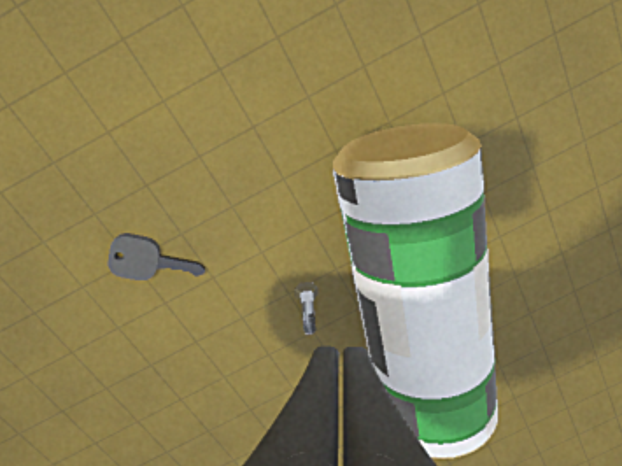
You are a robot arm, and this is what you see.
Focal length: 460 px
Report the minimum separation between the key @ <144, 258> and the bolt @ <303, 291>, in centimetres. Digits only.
4
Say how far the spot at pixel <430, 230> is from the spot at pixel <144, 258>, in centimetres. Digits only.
12
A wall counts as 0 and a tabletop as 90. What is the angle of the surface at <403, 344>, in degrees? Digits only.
55
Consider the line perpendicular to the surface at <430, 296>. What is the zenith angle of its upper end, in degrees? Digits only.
9
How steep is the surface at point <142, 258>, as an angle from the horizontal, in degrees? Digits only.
0
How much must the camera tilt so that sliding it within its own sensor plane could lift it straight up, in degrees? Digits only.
66
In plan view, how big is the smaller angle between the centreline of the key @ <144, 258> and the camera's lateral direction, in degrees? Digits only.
16
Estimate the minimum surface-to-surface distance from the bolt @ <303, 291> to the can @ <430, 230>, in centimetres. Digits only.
2
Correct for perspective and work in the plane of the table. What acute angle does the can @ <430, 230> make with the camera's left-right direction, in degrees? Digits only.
78
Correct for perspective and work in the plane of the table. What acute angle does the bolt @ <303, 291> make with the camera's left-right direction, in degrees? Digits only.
85
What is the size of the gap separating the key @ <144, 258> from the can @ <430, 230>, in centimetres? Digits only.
6
